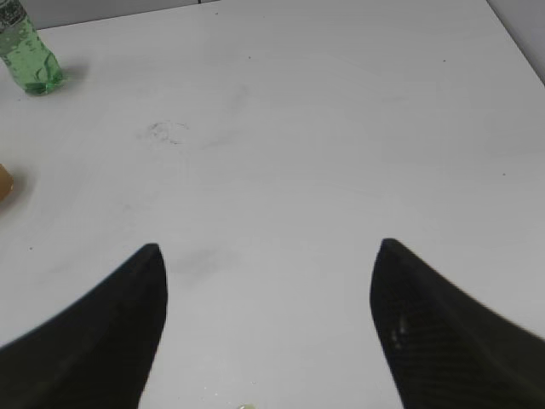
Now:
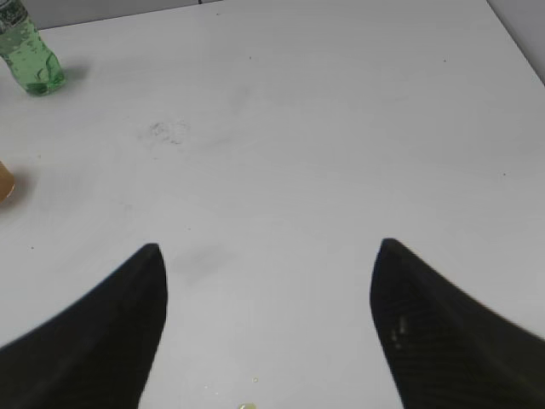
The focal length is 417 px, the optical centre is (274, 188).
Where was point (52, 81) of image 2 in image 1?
[51, 81]
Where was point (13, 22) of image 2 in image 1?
[11, 22]
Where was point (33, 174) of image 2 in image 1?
[32, 174]
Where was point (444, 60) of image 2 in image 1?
[443, 60]
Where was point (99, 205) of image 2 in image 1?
[97, 206]
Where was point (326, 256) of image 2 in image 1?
[325, 256]
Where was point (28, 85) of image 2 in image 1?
[27, 85]
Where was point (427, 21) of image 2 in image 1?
[426, 21]
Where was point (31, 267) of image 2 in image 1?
[29, 268]
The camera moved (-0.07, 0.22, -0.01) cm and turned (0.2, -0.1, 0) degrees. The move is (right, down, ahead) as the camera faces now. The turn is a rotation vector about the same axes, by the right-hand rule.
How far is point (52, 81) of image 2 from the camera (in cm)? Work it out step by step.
In image 1: (51, 81)
Lens distortion: small
Corrected for the turn = (51, 81) rotated by (-0.2, 0.1, 0) degrees = (52, 83)
Shift in y = 83 - 81 = 2 px, too small to triangulate
Depth by eye ≈ 56.6 cm
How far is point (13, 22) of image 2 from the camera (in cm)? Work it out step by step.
In image 1: (11, 22)
Lens distortion: small
Corrected for the turn = (11, 22) rotated by (-0.2, 0.1, 0) degrees = (12, 24)
Shift in y = 24 - 22 = 2 px, too small to triangulate
Depth by eye ≈ 49.5 cm
